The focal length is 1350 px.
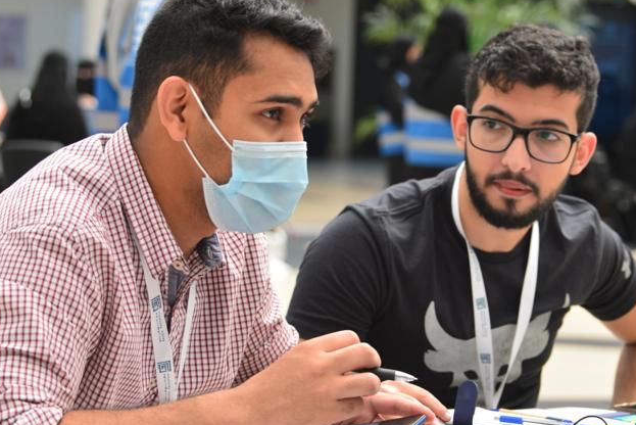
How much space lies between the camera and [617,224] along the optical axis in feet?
38.3

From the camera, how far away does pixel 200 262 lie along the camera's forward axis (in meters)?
1.80

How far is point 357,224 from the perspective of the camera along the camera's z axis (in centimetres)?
256

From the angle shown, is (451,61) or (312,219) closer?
(451,61)

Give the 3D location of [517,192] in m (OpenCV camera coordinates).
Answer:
(0.38, -0.04, 2.55)

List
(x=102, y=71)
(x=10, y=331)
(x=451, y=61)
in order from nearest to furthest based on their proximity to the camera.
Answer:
(x=10, y=331)
(x=102, y=71)
(x=451, y=61)

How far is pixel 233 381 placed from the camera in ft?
6.44

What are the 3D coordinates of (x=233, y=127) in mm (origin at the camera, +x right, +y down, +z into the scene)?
(-109, -110, 1743)

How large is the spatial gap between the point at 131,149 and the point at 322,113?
20.2 m

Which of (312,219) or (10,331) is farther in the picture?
(312,219)

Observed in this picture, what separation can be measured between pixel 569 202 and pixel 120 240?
4.91ft

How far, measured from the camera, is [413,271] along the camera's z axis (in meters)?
2.56

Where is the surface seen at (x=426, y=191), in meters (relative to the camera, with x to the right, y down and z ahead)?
(0.22, -0.04, 2.70)

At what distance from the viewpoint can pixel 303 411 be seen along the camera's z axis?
1.63 m

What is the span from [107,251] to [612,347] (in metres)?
5.28

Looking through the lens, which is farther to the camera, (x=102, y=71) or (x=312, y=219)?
(x=312, y=219)

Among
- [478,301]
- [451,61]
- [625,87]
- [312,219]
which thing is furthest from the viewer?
[625,87]

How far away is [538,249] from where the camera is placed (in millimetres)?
2689

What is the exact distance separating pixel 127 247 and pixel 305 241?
28.8 feet

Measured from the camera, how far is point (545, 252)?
2720 mm

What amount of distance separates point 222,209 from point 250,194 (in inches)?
1.7

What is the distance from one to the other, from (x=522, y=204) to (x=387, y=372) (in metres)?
0.71

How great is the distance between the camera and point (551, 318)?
2.75 metres
